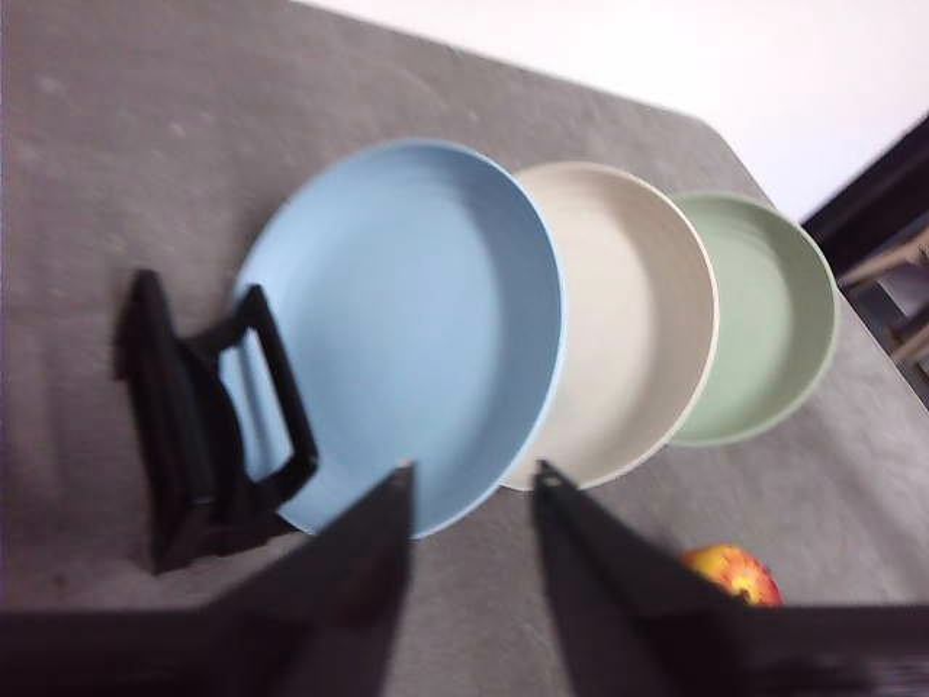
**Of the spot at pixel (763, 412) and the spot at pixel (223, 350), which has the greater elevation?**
spot at pixel (763, 412)

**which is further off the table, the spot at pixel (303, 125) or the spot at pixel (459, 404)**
spot at pixel (459, 404)

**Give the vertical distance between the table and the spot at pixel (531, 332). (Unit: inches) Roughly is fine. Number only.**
6

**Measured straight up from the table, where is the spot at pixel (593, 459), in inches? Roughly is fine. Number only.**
3

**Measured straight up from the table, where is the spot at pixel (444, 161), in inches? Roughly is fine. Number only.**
6

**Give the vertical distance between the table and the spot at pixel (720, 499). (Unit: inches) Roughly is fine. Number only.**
0

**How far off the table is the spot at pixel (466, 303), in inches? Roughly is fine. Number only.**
5

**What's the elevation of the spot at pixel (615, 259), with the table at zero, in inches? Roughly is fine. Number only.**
5

